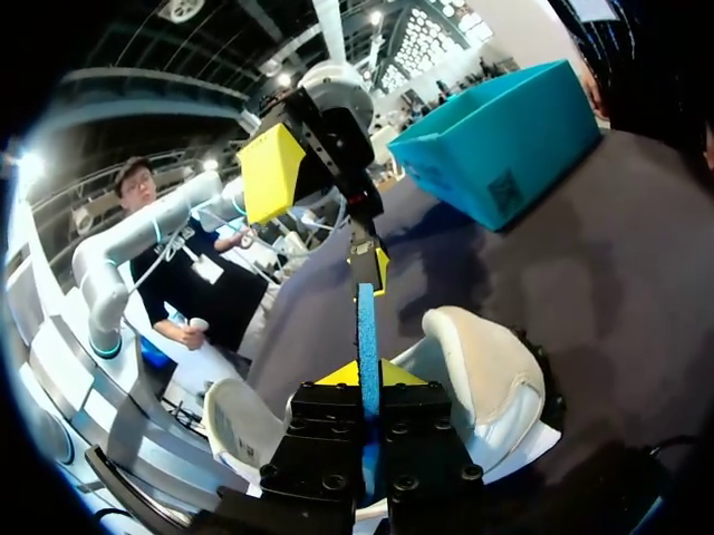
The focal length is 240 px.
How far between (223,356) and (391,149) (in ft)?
10.479

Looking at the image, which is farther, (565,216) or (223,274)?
(223,274)

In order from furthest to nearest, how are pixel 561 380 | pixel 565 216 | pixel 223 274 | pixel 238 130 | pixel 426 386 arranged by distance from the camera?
1. pixel 238 130
2. pixel 223 274
3. pixel 565 216
4. pixel 561 380
5. pixel 426 386

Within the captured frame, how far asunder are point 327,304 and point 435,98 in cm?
775.9

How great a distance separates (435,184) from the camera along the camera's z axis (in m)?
0.374

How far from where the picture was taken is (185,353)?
204.5cm

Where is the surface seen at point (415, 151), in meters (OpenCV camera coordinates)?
(0.065, -0.187, 0.319)

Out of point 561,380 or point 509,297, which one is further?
point 509,297

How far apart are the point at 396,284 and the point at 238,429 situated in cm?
29.5

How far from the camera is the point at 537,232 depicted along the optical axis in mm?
217

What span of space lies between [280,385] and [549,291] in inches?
17.36

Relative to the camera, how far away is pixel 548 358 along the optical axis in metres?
0.132

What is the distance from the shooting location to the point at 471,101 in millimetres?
453

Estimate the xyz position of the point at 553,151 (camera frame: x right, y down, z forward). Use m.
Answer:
(0.241, -0.165, 0.211)

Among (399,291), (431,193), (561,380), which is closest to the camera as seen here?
(561,380)

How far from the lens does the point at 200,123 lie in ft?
13.150

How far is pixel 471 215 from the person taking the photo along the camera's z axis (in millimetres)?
315

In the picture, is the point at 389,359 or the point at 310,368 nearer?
the point at 389,359

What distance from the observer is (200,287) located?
30.11 inches

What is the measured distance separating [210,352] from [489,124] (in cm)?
334.0

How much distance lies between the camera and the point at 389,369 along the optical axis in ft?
0.322

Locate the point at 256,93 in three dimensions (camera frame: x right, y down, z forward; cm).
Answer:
(-341.6, -530.0, 469.2)

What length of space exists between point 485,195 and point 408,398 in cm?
24.4
